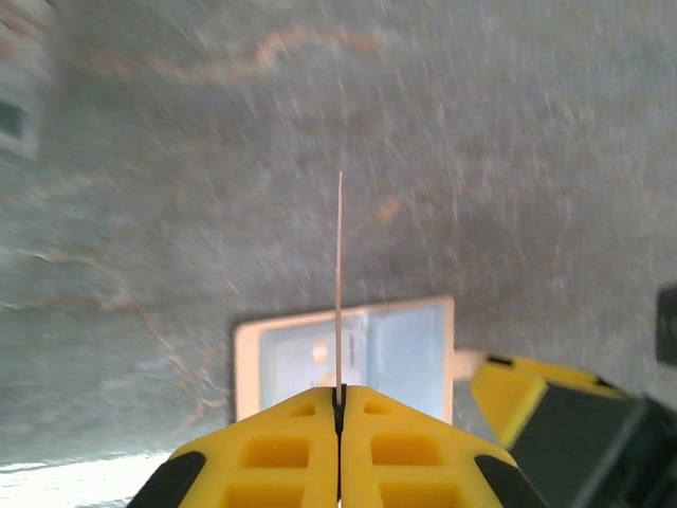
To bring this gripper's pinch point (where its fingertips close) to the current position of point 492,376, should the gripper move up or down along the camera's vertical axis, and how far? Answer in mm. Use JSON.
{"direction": "down", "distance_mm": 25}

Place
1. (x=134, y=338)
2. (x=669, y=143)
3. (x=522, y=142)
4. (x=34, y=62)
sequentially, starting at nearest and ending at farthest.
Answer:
(x=34, y=62) → (x=134, y=338) → (x=522, y=142) → (x=669, y=143)

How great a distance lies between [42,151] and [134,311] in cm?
7.6

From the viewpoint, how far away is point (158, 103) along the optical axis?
0.19 m

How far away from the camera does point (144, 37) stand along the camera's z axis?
182 mm

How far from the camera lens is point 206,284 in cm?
20.4

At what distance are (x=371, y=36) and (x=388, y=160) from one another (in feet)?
0.24

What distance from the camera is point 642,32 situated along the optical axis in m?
0.42

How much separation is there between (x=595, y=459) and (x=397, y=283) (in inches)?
5.45

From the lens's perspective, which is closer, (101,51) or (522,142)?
(101,51)

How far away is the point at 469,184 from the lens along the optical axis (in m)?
0.30

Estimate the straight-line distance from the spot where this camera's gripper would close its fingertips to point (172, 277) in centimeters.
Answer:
13.0

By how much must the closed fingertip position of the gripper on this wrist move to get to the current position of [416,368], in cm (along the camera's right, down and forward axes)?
(5.4, 4.0, 18.1)

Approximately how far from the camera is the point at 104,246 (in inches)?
7.07

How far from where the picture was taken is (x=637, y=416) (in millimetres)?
161

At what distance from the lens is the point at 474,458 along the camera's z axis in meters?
0.06

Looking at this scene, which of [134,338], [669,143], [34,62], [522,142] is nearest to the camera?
[34,62]

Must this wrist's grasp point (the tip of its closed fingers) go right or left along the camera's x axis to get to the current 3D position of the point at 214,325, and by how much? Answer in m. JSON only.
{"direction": "left", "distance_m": 0.061}

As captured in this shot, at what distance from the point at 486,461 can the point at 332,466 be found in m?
0.02

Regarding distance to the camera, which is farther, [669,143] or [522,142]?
[669,143]

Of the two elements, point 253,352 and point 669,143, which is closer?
point 253,352

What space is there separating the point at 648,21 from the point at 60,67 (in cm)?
53.4

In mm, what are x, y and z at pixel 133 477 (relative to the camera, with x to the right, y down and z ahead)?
(-93, 104, 192)

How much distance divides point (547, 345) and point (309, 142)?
0.28m

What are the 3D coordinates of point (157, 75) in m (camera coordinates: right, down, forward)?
(-0.079, -0.081, 0.186)

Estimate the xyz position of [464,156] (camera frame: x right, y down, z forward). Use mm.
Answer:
(93, -70, 295)

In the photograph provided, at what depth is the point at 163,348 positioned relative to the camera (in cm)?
19.6
